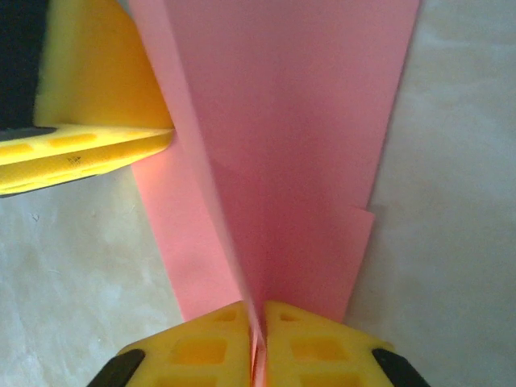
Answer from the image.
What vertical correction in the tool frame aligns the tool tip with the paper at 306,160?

Up: 4.2 cm

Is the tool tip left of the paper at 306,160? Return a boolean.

True

